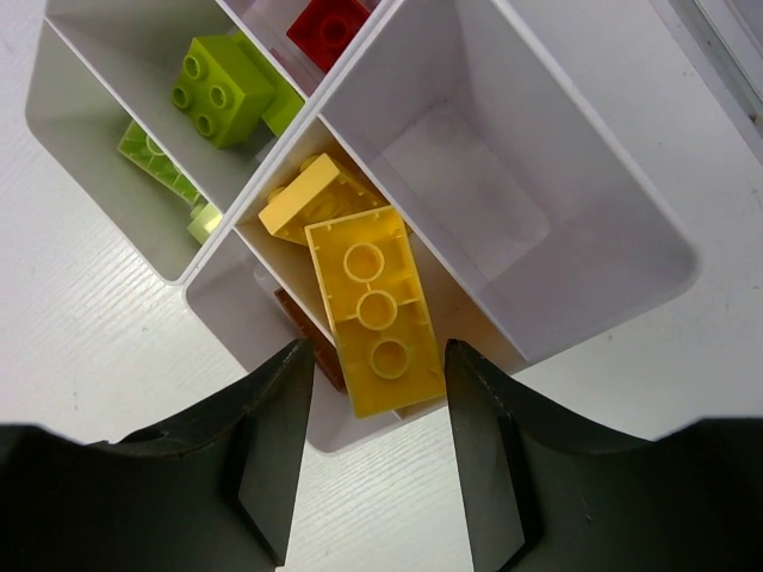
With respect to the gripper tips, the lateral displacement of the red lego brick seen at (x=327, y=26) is 23 millimeters left.
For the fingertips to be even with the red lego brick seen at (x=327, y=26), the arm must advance 141 millimeters.
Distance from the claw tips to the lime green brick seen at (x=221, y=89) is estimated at 120 millimeters.
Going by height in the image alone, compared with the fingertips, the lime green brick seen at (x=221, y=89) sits higher.
